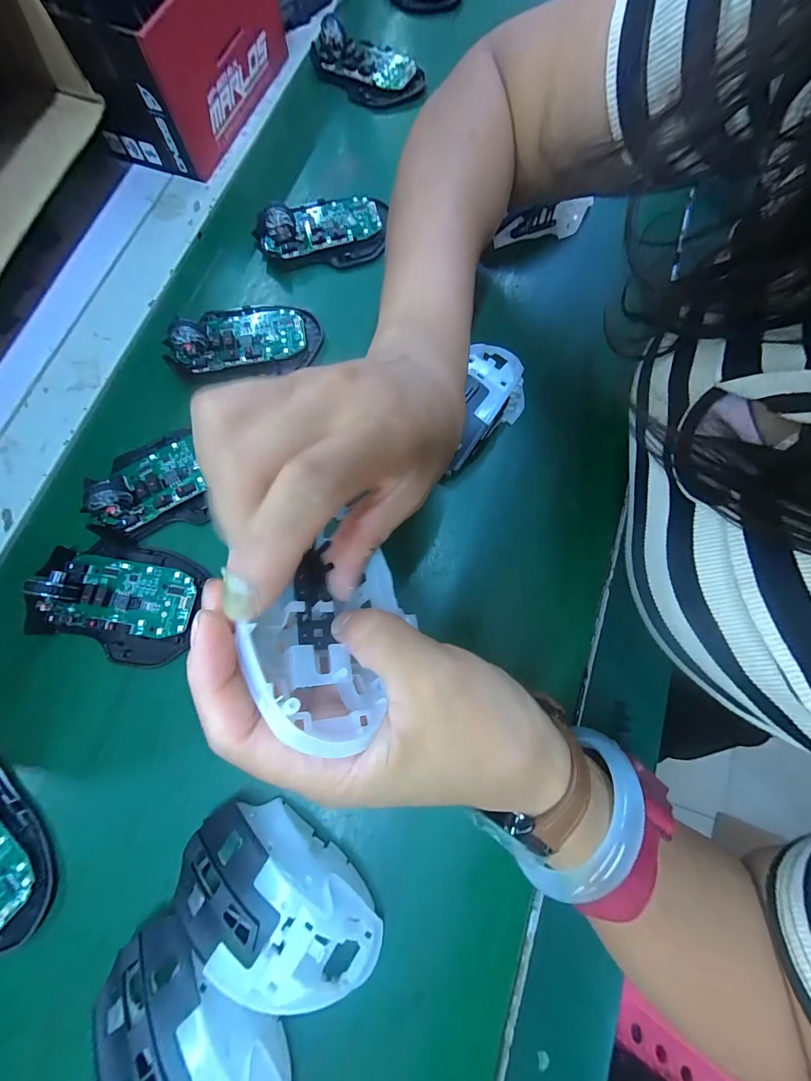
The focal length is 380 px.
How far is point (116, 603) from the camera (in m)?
0.239
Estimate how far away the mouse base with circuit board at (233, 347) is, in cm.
29.9
